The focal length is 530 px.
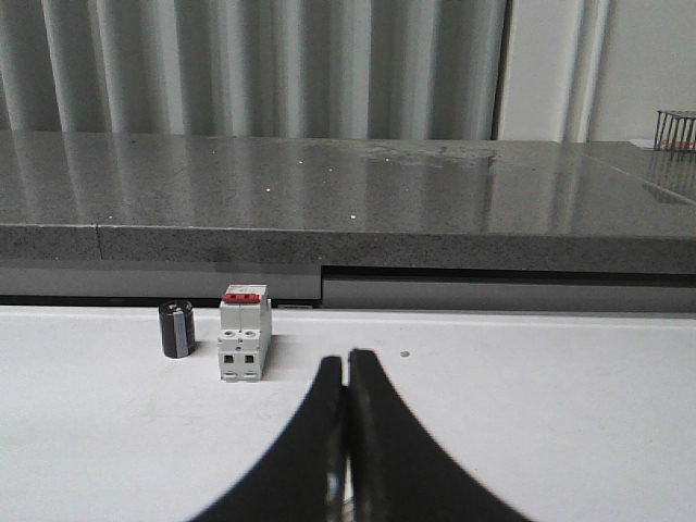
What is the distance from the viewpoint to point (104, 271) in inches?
22.83

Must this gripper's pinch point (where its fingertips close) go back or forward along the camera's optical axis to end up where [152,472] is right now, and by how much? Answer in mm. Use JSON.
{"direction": "forward", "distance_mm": 246}

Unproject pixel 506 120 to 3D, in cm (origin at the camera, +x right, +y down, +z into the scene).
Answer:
(32.8, -26.0, 109.1)

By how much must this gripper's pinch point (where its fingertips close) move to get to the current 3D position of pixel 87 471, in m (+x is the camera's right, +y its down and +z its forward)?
(-0.175, 0.118, 0.246)

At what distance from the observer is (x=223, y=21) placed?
104.7 centimetres

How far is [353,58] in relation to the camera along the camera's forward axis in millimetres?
1062

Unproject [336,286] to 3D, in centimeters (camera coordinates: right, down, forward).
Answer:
(-0.8, 4.1, 57.3)

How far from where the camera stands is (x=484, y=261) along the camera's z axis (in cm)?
55.6

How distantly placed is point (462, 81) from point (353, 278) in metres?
0.683

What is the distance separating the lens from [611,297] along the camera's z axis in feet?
1.891

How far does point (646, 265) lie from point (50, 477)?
1.820ft

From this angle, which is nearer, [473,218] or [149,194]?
[473,218]

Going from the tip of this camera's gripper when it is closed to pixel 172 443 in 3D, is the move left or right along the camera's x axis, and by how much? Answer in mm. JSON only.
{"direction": "left", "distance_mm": 127}

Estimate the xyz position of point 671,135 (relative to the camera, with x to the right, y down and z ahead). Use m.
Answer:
(0.606, -0.209, 1.001)

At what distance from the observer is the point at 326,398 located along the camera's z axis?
92 mm

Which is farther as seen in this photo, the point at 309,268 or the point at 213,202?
the point at 213,202

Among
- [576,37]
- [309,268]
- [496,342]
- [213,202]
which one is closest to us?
[496,342]

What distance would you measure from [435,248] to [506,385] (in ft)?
0.512

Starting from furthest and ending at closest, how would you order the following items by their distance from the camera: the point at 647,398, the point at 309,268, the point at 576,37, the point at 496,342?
the point at 576,37, the point at 309,268, the point at 496,342, the point at 647,398

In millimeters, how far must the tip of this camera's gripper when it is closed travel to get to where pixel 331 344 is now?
400

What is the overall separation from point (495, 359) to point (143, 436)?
0.305 m

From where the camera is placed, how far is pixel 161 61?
42.47 inches

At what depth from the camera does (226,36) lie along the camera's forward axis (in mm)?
1055

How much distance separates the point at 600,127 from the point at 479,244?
2.290ft

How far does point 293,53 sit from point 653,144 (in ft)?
2.382

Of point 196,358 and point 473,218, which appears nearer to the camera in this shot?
point 196,358

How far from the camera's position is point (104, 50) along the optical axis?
41.86 inches
